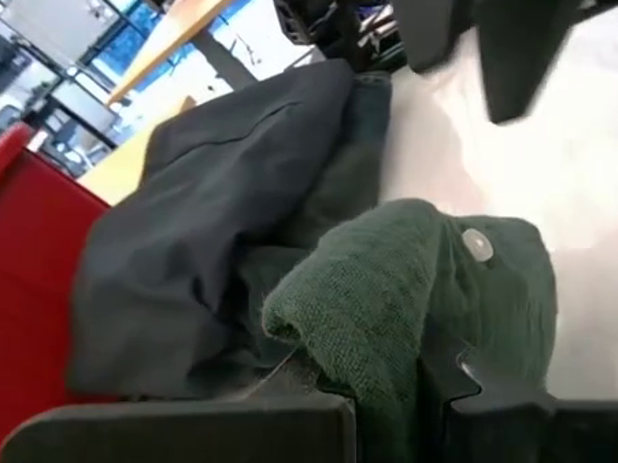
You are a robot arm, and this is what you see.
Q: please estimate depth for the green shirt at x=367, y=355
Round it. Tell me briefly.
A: The green shirt at x=367, y=355 sits about 7 cm away.
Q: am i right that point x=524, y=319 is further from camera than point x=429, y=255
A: Yes.
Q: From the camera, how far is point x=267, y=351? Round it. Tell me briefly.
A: Somewhere near 29 cm.
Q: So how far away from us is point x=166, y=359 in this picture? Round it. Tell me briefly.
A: I'd say 32 cm.
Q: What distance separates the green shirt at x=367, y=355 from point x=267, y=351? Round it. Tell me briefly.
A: Roughly 23 cm.
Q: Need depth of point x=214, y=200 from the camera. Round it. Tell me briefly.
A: Roughly 32 cm from the viewpoint.
